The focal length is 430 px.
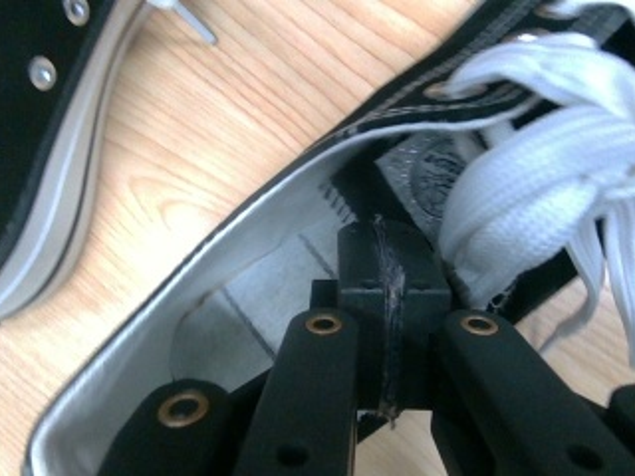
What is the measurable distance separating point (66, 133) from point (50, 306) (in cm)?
6.6

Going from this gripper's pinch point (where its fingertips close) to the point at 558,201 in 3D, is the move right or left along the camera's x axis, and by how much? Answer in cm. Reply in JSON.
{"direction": "right", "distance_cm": 3.4}

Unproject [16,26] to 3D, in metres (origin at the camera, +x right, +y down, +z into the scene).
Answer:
(-0.076, -0.054, 0.112)

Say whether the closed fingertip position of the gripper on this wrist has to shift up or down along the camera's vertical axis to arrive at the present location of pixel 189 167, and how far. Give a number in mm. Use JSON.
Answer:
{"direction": "up", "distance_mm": 33}

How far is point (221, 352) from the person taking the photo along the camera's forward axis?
0.146 meters

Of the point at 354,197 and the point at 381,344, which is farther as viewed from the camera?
the point at 354,197

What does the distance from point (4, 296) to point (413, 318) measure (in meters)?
0.126

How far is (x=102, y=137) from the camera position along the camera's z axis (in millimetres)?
161

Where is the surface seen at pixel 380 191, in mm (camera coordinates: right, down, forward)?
(17, -13, 120)

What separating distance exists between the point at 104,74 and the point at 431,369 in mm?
141

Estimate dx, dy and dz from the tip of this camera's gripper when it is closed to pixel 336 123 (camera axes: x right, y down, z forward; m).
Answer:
(-0.006, -0.049, 0.048)

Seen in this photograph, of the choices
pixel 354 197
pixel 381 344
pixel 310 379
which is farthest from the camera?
pixel 354 197

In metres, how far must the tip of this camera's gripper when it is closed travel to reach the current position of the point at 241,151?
0.075

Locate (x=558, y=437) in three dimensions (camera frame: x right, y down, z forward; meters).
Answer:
(0.028, 0.023, 0.049)

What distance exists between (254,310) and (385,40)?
111mm

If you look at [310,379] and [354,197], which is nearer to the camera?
[310,379]

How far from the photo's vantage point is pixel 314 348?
68mm

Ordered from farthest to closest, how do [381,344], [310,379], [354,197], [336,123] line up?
[336,123] → [354,197] → [381,344] → [310,379]

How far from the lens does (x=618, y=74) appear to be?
0.080 metres

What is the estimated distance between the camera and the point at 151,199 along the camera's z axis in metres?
0.162

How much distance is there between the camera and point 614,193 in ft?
0.270

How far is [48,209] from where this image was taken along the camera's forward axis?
0.134 meters

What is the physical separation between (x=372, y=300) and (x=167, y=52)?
0.137m

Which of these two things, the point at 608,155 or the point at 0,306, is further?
the point at 0,306

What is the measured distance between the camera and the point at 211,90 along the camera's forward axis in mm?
164

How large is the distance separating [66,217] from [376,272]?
0.359 ft

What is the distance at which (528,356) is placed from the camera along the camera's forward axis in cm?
6.5
